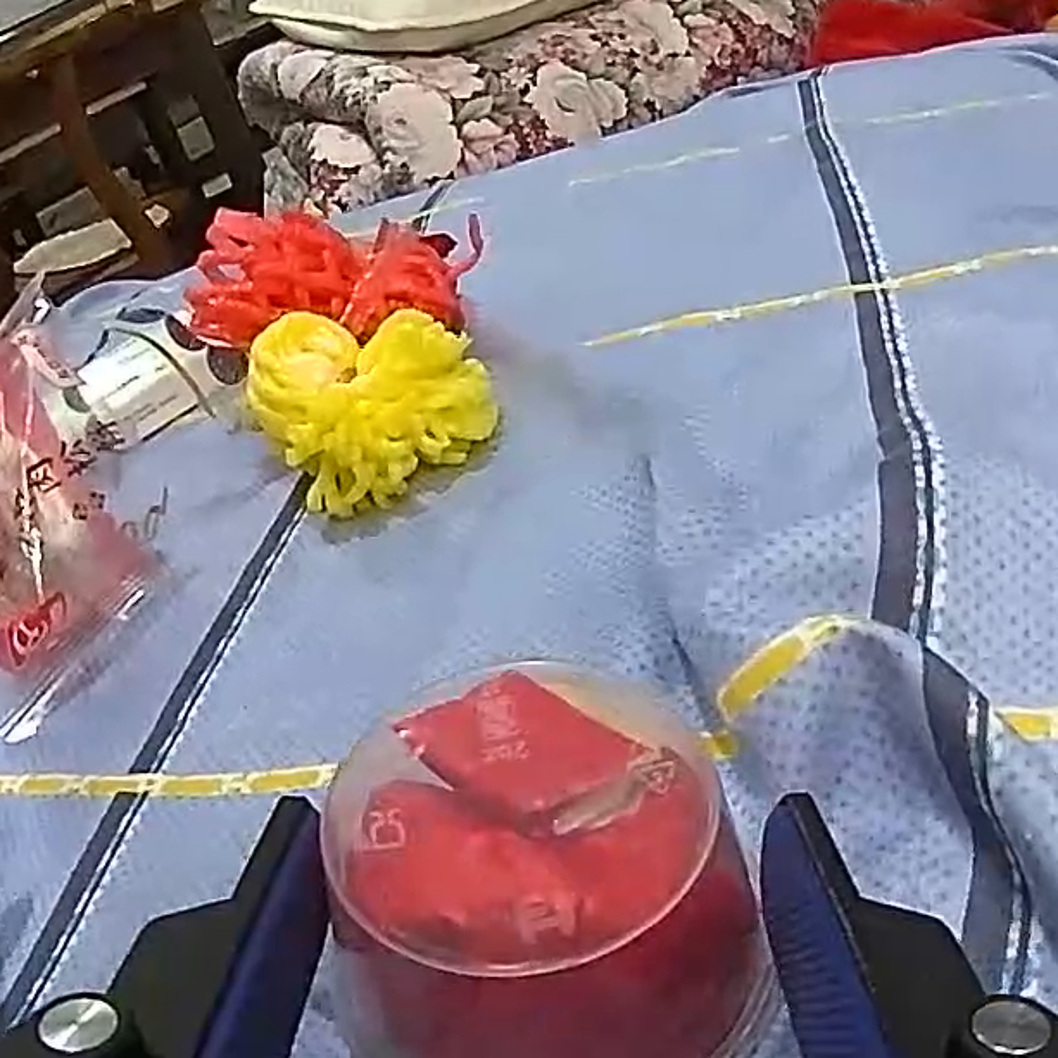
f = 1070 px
As seen in the photo, which lies farther from the camera: the yellow ruffled wad or the purple floral blanket at x=347, y=125?
Options: the yellow ruffled wad | the purple floral blanket
the purple floral blanket

What's the minimum gripper opening that fits around the yellow ruffled wad?
Options: 6.8 cm | 4.7 cm
4.7 cm

how far between the purple floral blanket at x=347, y=125 and the blue blanket at x=951, y=389
Options: 63.2 cm | 95.3 cm | 41.9 cm
95.3 cm

